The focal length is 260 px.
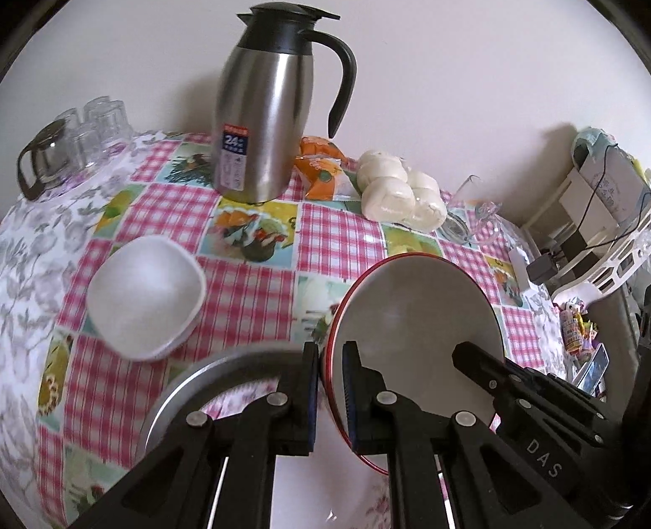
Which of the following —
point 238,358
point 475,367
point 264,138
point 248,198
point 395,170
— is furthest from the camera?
point 395,170

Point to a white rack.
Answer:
(614, 263)

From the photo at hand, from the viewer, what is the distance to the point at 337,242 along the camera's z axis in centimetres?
34.9

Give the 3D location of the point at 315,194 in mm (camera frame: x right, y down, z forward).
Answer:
(-15, -102, 365)

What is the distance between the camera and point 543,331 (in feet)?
1.30

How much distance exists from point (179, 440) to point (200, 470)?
0.01 meters

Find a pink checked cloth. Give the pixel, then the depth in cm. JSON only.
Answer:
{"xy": [253, 289], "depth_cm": 27.8}

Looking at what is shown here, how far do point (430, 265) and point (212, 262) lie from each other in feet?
0.79

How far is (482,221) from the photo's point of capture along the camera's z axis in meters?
0.39

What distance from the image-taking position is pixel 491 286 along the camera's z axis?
403mm

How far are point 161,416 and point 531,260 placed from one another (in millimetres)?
806

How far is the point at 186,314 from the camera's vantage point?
0.773 feet

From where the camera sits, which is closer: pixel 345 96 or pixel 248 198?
pixel 345 96

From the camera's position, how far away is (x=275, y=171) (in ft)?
1.08

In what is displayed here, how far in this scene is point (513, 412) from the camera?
7.4 cm

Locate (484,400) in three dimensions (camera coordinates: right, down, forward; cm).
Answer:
(9.4, 7.8, 11.4)

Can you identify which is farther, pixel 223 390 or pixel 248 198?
pixel 248 198

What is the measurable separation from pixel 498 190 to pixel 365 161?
42.9 cm

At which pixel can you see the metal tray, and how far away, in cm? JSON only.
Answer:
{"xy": [194, 394], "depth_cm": 15.1}

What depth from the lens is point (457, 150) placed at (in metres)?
0.49
